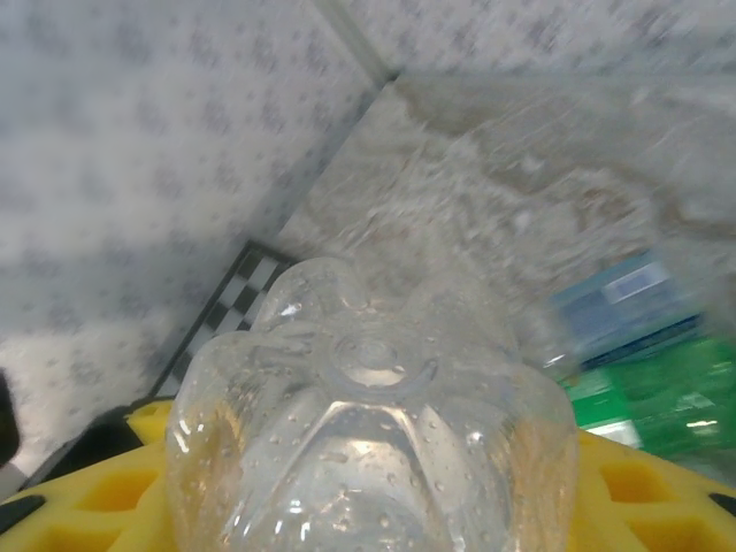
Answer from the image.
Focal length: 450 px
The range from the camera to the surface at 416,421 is 0.063 metres.
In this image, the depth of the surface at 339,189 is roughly 0.654 metres.
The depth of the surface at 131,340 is 0.662 metres.
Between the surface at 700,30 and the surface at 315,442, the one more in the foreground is the surface at 315,442.
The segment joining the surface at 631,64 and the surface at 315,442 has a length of 0.541 metres.
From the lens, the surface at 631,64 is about 0.458 metres away.
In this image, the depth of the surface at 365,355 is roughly 0.071 metres.
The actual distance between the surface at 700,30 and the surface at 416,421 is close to 0.492 metres.
